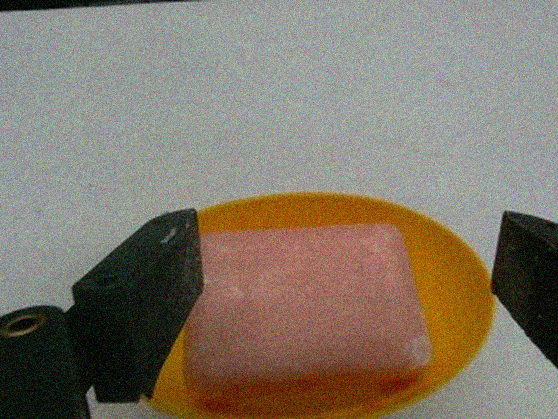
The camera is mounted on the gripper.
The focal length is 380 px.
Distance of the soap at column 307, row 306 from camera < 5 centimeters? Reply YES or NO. NO
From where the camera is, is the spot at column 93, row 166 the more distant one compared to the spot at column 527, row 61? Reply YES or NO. NO
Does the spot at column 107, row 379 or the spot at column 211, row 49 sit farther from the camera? That's the spot at column 211, row 49.
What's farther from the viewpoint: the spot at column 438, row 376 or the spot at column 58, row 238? The spot at column 58, row 238 is further.
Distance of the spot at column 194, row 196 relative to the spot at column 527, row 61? 26.8 centimeters or so.
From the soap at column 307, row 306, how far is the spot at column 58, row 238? I get 13.8 centimeters.
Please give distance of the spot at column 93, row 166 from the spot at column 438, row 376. The distance is about 19.6 centimeters.
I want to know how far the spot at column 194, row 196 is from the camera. The camera is 20.5 centimeters from the spot at column 194, row 196.
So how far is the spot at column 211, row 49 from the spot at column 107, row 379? Just about 24.6 centimeters.
